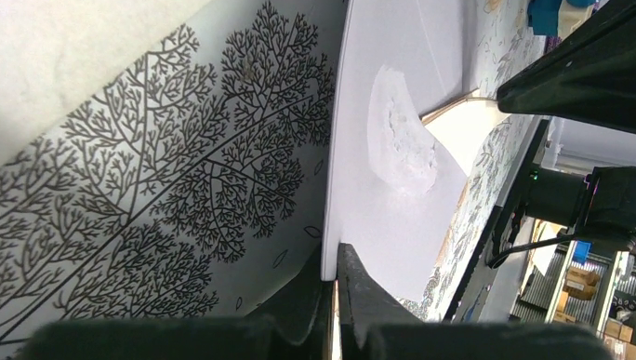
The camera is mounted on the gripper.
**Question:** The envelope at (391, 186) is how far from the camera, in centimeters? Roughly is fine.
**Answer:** 19 cm

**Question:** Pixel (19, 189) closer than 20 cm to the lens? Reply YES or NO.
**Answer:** YES

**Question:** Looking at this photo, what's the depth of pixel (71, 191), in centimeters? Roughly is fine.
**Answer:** 8 cm

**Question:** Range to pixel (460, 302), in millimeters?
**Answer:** 378 mm

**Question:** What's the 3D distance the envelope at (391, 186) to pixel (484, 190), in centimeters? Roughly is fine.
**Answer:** 20 cm

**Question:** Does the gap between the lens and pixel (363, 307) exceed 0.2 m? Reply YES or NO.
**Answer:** NO

